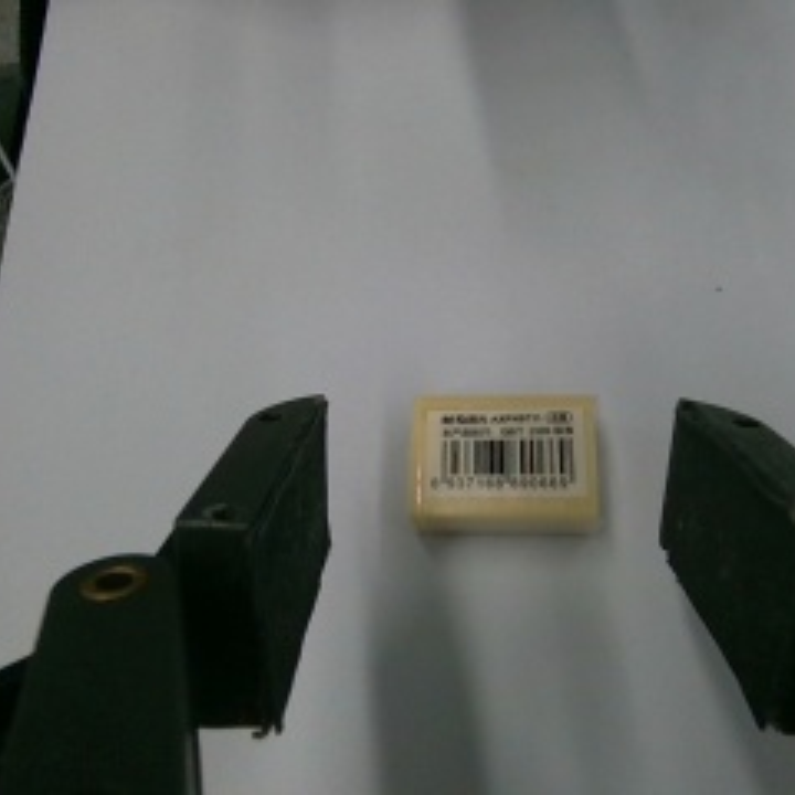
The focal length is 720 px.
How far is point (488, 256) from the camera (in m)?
0.159
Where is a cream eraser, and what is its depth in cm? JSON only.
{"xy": [501, 472], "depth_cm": 12.4}
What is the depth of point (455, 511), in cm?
12.3
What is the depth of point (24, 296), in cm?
16.8
